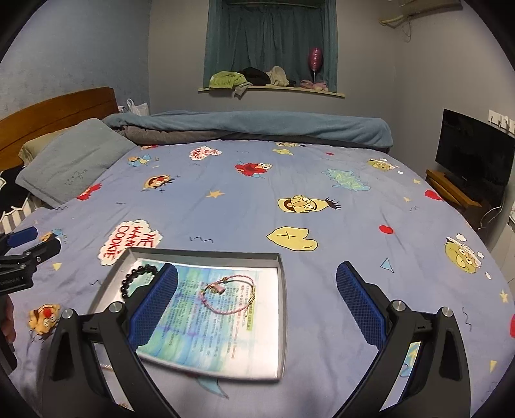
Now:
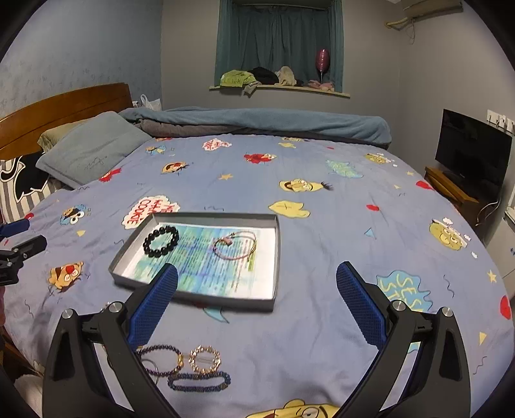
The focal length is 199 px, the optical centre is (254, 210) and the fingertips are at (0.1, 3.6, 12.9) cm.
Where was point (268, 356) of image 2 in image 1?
out of view
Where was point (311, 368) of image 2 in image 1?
out of view
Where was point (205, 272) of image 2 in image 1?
[194, 331]
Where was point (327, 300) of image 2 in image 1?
[343, 359]
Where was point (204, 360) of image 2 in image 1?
out of view
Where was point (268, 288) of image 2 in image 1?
[273, 355]
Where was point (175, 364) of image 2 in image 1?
out of view
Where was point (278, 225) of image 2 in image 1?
[281, 266]
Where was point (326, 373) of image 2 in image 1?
out of view
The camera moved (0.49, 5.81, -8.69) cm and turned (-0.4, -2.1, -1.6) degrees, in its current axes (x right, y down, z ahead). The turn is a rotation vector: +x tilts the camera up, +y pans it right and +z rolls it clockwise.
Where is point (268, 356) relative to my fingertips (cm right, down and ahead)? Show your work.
Match in image 1: out of view, so can't triangulate
Depth by eye ≈ 19.4 cm
Right of the camera ≈ 1.7 cm
Down from the camera ≈ 17.7 cm
Offset = (right, down, depth) − fingertips = (1.7, 17.7, 19.4) − (0.1, 3.6, 12.9) = (1.6, 14.1, 6.5) cm
Between the fingers? no
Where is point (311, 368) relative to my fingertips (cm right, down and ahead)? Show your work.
Match in image 1: out of view, so can't triangulate
Depth by eye ≈ 17.3 cm
Right of the camera ≈ 6.7 cm
Down from the camera ≈ 18.7 cm
Offset = (right, down, depth) − fingertips = (6.7, 18.7, 17.3) − (0.1, 3.6, 12.9) = (6.6, 15.1, 4.4) cm
Between the fingers? no
